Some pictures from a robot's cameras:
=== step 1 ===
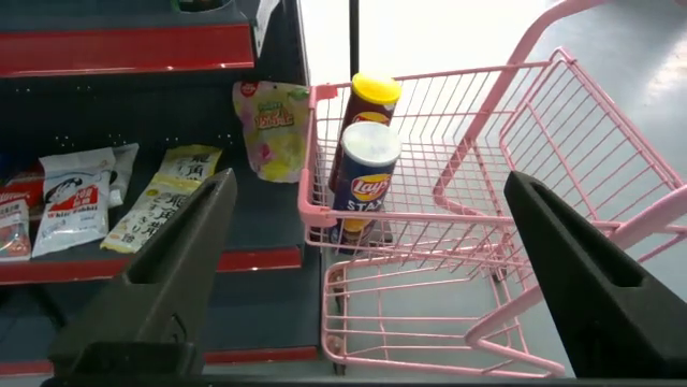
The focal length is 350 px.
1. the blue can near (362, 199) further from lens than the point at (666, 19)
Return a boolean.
False
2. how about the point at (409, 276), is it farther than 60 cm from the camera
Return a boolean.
True
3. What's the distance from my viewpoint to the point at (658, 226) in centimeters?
37.4 cm, roughly.
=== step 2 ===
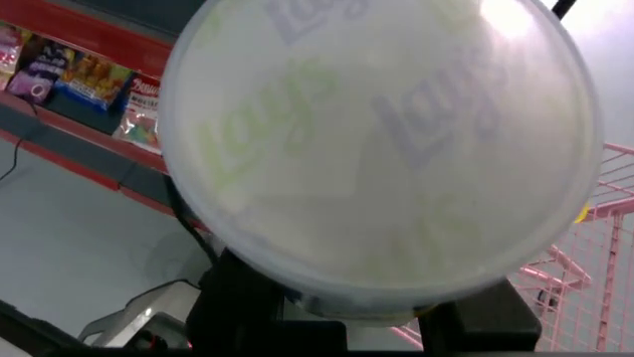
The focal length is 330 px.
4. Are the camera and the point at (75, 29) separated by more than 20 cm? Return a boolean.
True
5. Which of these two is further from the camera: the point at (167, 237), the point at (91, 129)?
The point at (167, 237) is the farther one.
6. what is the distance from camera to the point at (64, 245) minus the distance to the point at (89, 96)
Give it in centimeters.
By about 43.2 cm.
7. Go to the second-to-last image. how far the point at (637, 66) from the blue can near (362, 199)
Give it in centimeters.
Roughly 254.6 cm.
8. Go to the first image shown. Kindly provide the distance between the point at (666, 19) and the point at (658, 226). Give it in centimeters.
310.6 cm
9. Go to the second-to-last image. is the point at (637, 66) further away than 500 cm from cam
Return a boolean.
False
